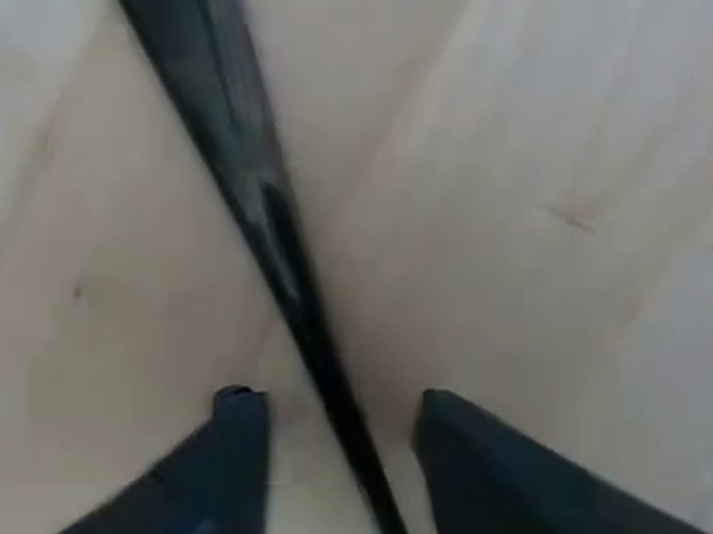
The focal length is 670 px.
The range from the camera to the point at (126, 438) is 9.8 centimetres.
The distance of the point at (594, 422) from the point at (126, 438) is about 6.8 centimetres.
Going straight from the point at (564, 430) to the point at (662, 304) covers 2.2 centimetres.
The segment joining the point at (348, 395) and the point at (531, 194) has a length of 3.8 centimetres.
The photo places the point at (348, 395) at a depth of 9.7 centimetres.
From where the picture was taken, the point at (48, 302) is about 9.5 centimetres away.
